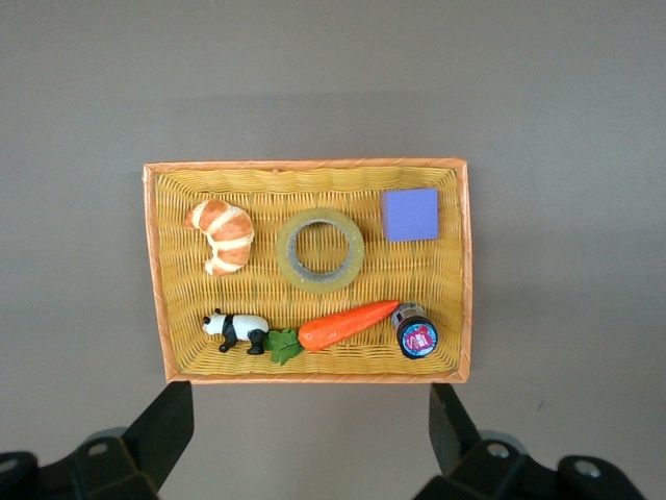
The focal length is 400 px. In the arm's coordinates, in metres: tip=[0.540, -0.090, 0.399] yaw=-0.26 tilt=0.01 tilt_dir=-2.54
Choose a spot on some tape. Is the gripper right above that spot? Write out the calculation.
Tape: pixel (306, 280)
Spot straight below the gripper: (331, 273)
Gap right in the picture ≈ -0.032 m
Gap up in the picture ≈ -0.005 m
Picture right, in the arm's axes = (cos(yaw), sin(yaw)) = (cos(-0.26), sin(-0.26)) = (0.966, -0.257)
Picture up, in the arm's axes = (-sin(yaw), cos(yaw)) = (0.257, 0.966)
Move = gap right × picture right + gap up × picture up = -0.032 × (0.966, -0.257) + (-0.005) × (0.257, 0.966) = (-0.032, 0.003) m
Goal = tip + move = (0.540, -0.090) + (-0.032, 0.003) = (0.508, -0.087) m
Distance to move = √((-0.032)² + 0.003²) = 0.032 m
Lined up (within 0.02 m)? 0.032 ≥ 0.02, so no
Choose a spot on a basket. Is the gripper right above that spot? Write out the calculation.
Basket: pixel (427, 273)
Spot straight below the gripper: (331, 273)
Gap right in the picture ≈ 0.132 m
Gap up in the picture ≈ -0.005 m
Picture right, in the arm's axes = (cos(yaw), sin(yaw)) = (cos(-0.26), sin(-0.26)) = (0.966, -0.257)
Picture up, in the arm's axes = (-sin(yaw), cos(yaw)) = (0.257, 0.966)
Move = gap right × picture right + gap up × picture up = 0.132 × (0.966, -0.257) + (-0.005) × (0.257, 0.966) = (0.126, -0.039) m
Goal = tip + move = (0.540, -0.090) + (0.126, -0.039) = (0.666, -0.129) m
Distance to move = √(0.126² + (-0.039)²) = 0.132 m
Lined up (within 0.02 m)? 0.132 ≥ 0.02, so no
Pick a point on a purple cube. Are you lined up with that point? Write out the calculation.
Purple cube: pixel (410, 214)
Spot straight below the gripper: (331, 273)
Gap right in the picture ≈ 0.099 m
Gap up in the picture ≈ 0.077 m
Picture right, in the arm's axes = (cos(yaw), sin(yaw)) = (cos(-0.26), sin(-0.26)) = (0.966, -0.257)
Picture up, in the arm's axes = (-sin(yaw), cos(yaw)) = (0.257, 0.966)
Move = gap right × picture right + gap up × picture up = 0.099 × (0.966, -0.257) + 0.077 × (0.257, 0.966) = (0.115, 0.049) m
Goal = tip + move = (0.540, -0.090) + (0.115, 0.049) = (0.655, -0.041) m
Distance to move = √(0.115² + 0.049²) = 0.125 m
Lined up (within 0.02 m)? 0.125 ≥ 0.02, so no
